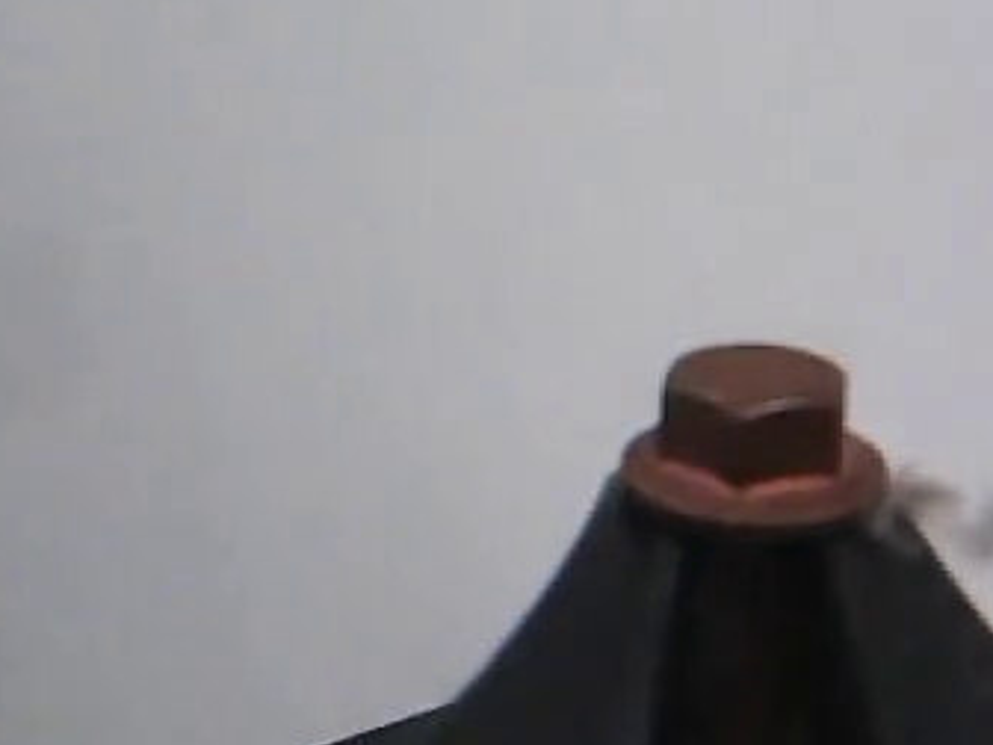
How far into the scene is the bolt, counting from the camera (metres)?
0.107 m.
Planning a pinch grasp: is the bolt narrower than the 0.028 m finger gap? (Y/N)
Y.
